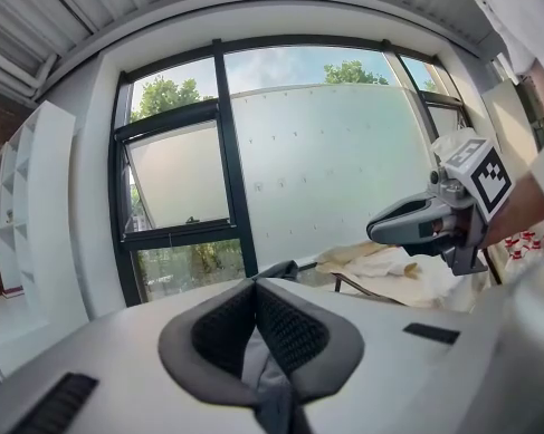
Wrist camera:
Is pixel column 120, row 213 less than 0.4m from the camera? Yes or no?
No.
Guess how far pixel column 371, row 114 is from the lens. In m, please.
Roughly 1.078m.
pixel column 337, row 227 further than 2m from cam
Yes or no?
No.
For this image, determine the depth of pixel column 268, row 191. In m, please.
Pixel column 268, row 191 sits about 1.053m away.
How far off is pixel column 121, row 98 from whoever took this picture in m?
The camera is 0.882m from pixel column 121, row 98.
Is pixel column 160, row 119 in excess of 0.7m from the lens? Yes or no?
Yes.
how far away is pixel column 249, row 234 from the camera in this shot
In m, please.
It's about 0.945m away.
